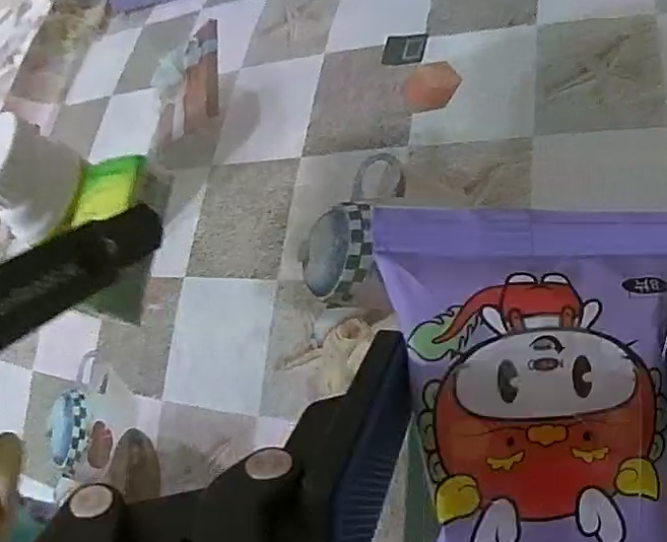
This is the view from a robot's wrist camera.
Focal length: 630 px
point-to-point distance pixel (323, 329)–the purple baby wipes pack seen at (537, 431) (m): 0.19
farther of the purple baby wipes pack seen at (537, 431) and pixel (592, 192): pixel (592, 192)
range to pixel (611, 47) (m): 0.26
pixel (658, 403) depth (m): 0.10
farthest of pixel (323, 329) and pixel (587, 327): pixel (323, 329)
measured depth of pixel (518, 310) (m): 0.11
pixel (457, 123) camera range (m): 0.29
